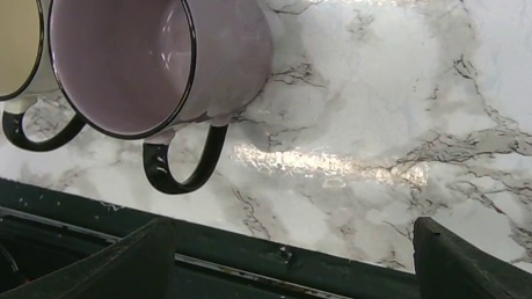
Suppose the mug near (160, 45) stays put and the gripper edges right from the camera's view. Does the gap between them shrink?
no
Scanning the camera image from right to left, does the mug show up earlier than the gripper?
no
